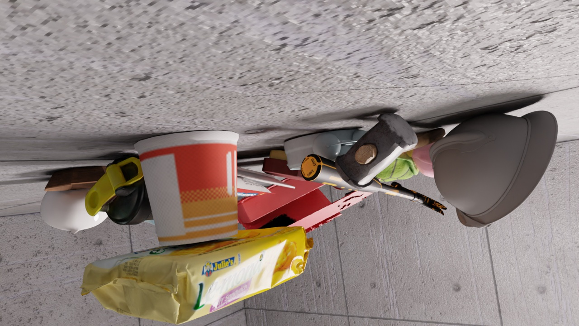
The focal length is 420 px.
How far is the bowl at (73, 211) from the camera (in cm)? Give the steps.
Opposite edges: (42, 218), (107, 214)
True size ≈ 11.7 cm
Size in pixels = √((107 - 42)² + (218 - 214)²) = 65 px
Depth = focal length · true size / size in pixels = 420 · 11.7 / 65 = 75.6 cm
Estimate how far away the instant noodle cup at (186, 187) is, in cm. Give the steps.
Opposite edges: (186, 131), (186, 244)
True size ≈ 13.8 cm
Size in pixels = 244 - 131 = 113 px
Depth = focal length · true size / size in pixels = 420 · 13.8 / 113 = 51.3 cm
